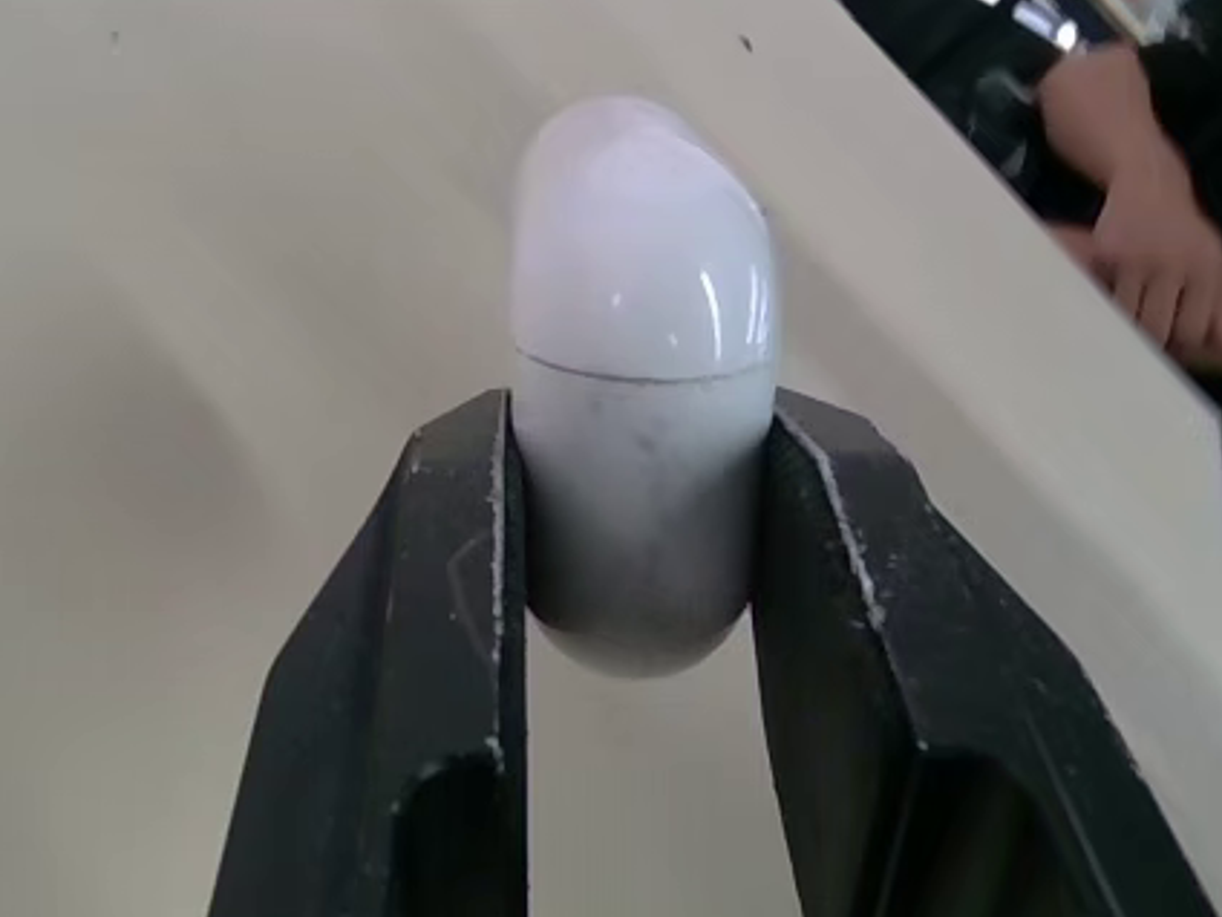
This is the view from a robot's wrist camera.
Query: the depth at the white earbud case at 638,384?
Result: around 0.078 metres
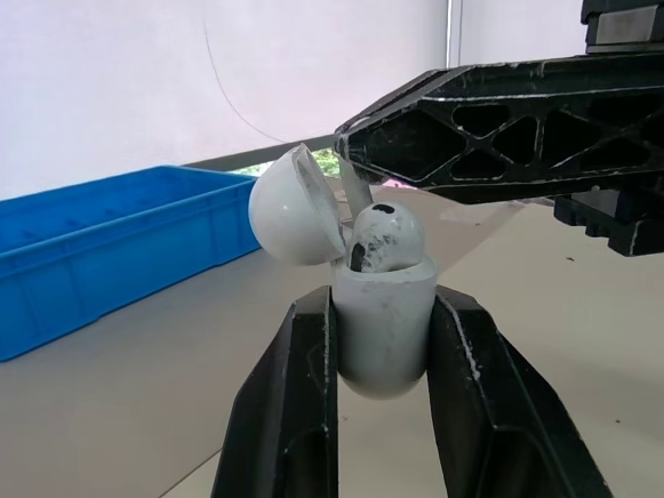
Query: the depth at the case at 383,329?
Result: around 0.079 metres
